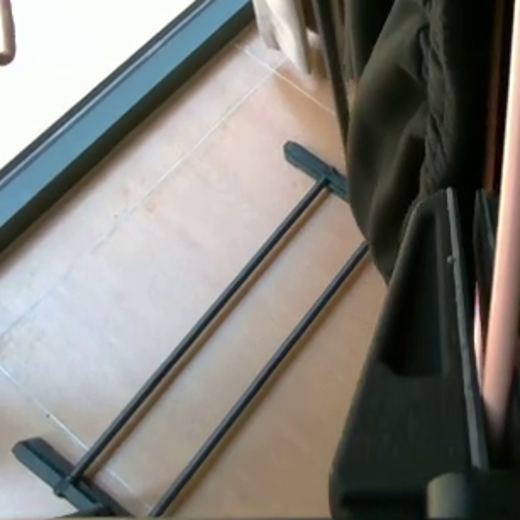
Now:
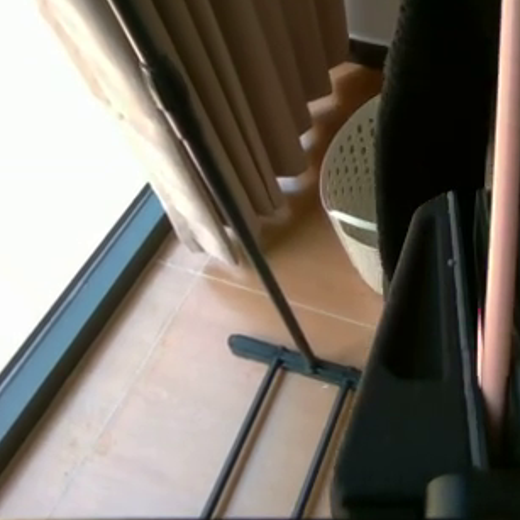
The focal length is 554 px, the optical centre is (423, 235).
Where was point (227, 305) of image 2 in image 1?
[291, 111]
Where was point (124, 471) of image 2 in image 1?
[163, 233]
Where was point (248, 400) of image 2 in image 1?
[288, 208]
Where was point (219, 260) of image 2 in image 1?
[292, 63]
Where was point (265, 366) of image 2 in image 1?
[312, 181]
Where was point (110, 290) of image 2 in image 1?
[186, 59]
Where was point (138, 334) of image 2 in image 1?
[202, 111]
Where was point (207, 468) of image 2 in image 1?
[237, 255]
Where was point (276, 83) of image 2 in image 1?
out of view
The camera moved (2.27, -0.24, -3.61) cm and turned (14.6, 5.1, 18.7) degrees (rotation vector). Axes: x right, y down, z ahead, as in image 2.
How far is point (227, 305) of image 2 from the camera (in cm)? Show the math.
Match in image 1: (291, 111)
Lens distortion: small
Without the rotation = (291, 111) rotated by (-14.6, -5.1, -18.7) degrees = (230, 308)
Shift in x = 230 - 227 = 3 px, too small to triangulate
Estimated depth ≈ 130.7 cm
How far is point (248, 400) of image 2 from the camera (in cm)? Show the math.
Match in image 1: (288, 208)
Lens distortion: small
Without the rotation = (288, 208) rotated by (-14.6, -5.1, -18.7) degrees = (252, 406)
Shift in y = 406 - 400 = 6 px, too small to triangulate
Estimated depth ≈ 117.0 cm
